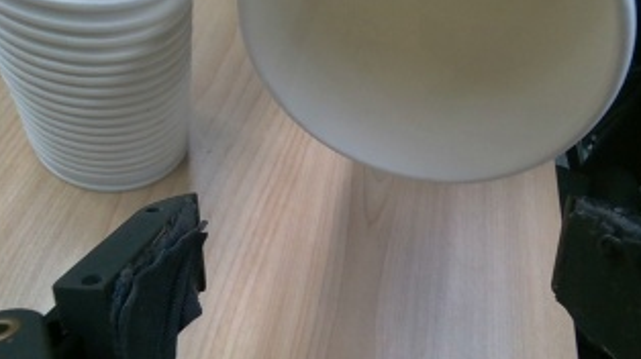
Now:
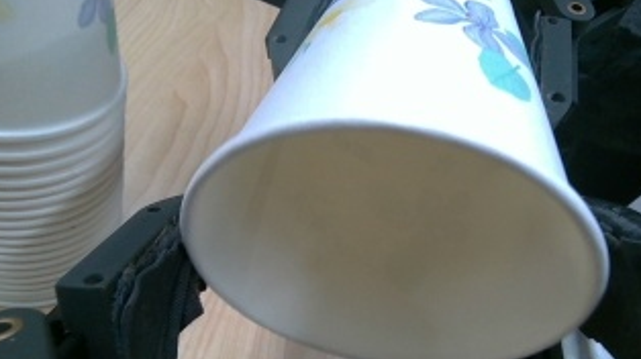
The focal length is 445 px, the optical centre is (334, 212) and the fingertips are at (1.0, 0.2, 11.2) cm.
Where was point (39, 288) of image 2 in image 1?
[122, 171]
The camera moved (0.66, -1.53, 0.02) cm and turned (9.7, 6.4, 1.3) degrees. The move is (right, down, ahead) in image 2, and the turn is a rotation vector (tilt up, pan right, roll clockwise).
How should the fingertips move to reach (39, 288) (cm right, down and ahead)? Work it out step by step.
In image 1: (122, 171)
Lens distortion: small
With the camera's turn undone = (122, 171) rotated by (-9.7, -6.4, -1.3) degrees = (57, 252)
Disparity in y = 252 - 288 = -36 px
Pixels from centre = 252 - 212 = 40 px
Depth = (focal length × move down - pixels from centre × move ahead) / disparity = (445 × (-1.53) - 40 × 0.02) / (-36) = (-680.85 - 0.8) / (-36) = -681.65 / (-36) = 18.9 cm
Right of the camera ≈ -12.7 cm
Down from the camera ≈ 3.3 cm
Offset = (right, down, depth) - fingertips = (-12.7, 3.3, 18.9) - (1.0, 0.2, 11.2) = (-13.7, 3.1, 7.7) cm
Between the fingers? no
